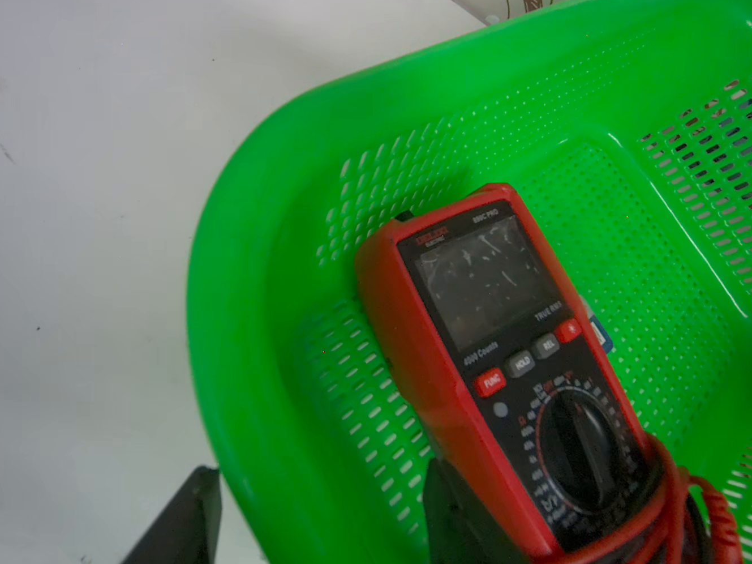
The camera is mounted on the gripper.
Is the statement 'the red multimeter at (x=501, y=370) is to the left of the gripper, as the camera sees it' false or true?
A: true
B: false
B
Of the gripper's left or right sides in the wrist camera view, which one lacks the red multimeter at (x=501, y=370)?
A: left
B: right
A
